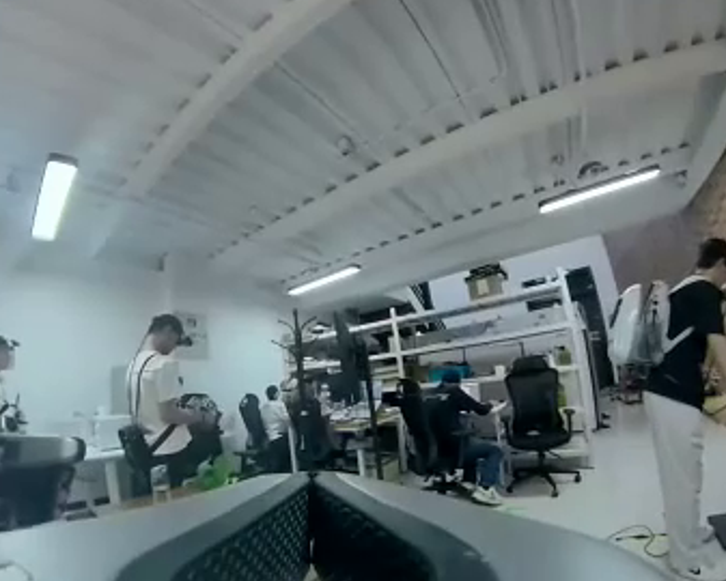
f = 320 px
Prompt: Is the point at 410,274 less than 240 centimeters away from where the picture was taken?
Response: No.

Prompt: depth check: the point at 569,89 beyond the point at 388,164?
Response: No.

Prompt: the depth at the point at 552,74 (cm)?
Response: Roughly 190 centimeters.

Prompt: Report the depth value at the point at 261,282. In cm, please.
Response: Roughly 480 centimeters.

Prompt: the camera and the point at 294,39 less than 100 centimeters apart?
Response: No.

